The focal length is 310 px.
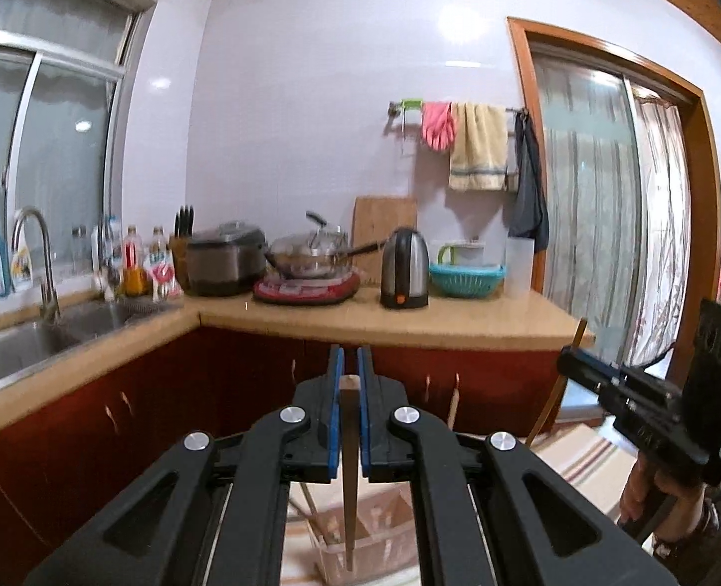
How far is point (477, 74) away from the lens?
100.7 cm

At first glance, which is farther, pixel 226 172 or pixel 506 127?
pixel 226 172

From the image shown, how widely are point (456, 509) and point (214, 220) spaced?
62.94 inches

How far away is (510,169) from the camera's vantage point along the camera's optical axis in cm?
103.2

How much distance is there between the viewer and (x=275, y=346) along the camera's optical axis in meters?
0.81

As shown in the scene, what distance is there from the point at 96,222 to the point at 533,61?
232.2 centimetres

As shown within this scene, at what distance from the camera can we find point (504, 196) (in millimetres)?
1114

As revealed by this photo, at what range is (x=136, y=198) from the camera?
3.524ft

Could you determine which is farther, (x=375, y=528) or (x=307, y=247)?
(x=307, y=247)

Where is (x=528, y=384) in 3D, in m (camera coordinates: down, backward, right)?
(0.244, -0.696, 0.440)

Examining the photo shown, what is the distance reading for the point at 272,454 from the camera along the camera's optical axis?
0.07 meters

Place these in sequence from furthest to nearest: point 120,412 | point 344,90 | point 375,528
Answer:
point 344,90 > point 120,412 > point 375,528

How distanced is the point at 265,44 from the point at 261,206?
90.6cm

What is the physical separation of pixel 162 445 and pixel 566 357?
913mm

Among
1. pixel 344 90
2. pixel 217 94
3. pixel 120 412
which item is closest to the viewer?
pixel 120 412

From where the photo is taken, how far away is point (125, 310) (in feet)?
2.57

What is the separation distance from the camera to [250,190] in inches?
52.35

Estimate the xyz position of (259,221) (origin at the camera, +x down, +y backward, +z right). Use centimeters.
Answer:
(-32.9, -134.8, -46.8)

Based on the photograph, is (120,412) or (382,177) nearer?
(120,412)

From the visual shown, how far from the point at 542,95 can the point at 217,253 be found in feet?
5.55

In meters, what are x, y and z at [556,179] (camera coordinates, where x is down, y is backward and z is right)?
(-0.548, -1.220, 0.975)

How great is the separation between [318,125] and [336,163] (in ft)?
0.66

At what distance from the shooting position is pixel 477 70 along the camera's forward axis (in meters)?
1.00
